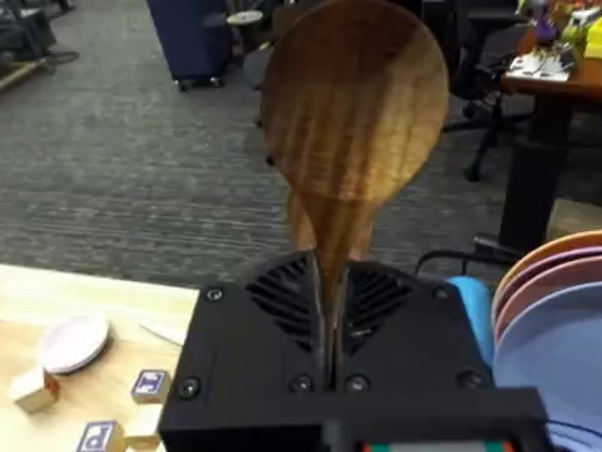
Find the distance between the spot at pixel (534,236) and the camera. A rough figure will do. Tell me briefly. That's 1.6 m.
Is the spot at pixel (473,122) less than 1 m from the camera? no
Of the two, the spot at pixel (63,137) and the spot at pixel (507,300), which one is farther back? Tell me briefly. The spot at pixel (63,137), by depth.
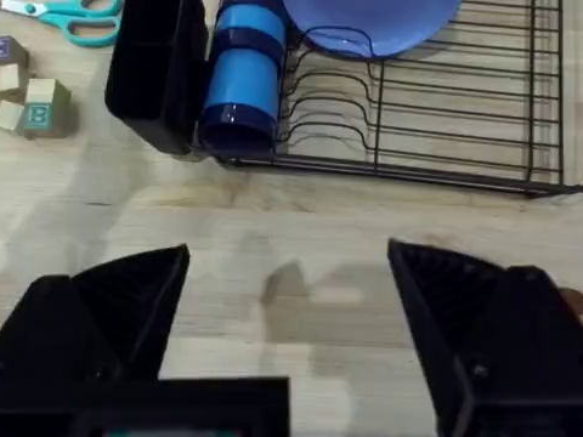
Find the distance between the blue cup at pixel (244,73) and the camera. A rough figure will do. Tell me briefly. That's 0.4 m.
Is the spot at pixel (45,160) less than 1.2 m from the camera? yes
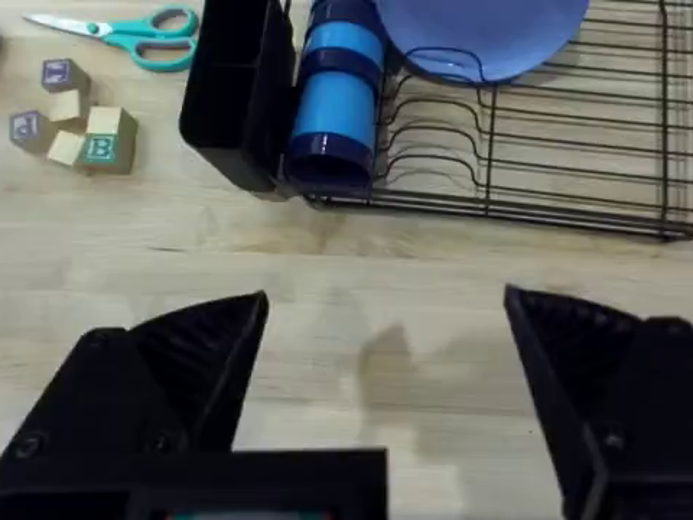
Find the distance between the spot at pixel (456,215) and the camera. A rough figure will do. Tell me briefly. That's 0.5 m.
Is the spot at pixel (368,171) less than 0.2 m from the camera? no
